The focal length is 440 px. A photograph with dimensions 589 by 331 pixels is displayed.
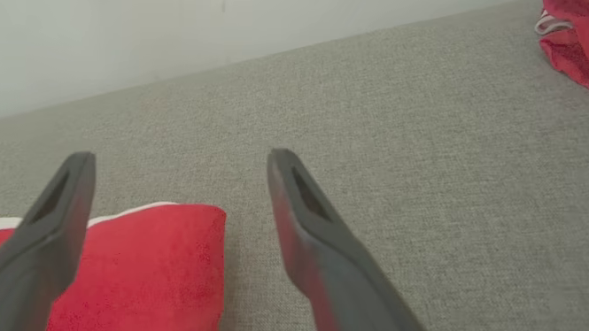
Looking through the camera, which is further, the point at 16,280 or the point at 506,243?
the point at 506,243

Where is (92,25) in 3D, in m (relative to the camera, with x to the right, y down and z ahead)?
(-0.254, -0.180, 0.511)

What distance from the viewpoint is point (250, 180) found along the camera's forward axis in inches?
10.14

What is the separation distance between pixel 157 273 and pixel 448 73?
22.3 centimetres

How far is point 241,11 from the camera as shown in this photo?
0.508 meters

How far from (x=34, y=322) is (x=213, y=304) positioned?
110 mm

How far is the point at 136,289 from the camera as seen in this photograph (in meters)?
0.166

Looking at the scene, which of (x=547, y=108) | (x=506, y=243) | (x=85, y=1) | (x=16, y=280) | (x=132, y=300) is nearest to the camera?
(x=16, y=280)

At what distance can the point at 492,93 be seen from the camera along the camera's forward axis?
27.3cm

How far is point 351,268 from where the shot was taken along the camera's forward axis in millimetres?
80

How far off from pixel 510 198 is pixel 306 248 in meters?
0.159

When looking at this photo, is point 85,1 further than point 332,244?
Yes

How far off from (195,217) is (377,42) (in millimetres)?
237

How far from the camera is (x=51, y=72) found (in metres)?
0.551

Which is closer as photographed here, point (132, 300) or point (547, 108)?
point (132, 300)

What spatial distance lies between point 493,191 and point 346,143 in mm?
78

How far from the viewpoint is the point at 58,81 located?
56.0cm

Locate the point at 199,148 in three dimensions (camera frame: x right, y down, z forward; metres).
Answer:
(-0.064, -0.012, 0.293)

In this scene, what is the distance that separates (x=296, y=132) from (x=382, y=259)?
4.29 inches

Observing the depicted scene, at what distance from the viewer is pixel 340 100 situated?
0.991 feet

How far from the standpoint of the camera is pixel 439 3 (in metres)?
0.510

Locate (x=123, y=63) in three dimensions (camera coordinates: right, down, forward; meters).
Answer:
(-0.226, -0.137, 0.546)

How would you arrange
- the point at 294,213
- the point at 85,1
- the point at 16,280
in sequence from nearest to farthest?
the point at 16,280 → the point at 294,213 → the point at 85,1
